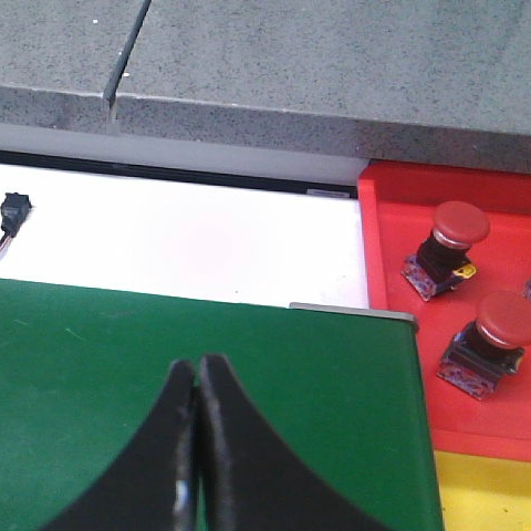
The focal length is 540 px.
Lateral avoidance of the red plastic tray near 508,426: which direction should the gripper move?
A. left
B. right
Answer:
A
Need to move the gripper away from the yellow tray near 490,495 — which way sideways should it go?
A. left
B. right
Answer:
A
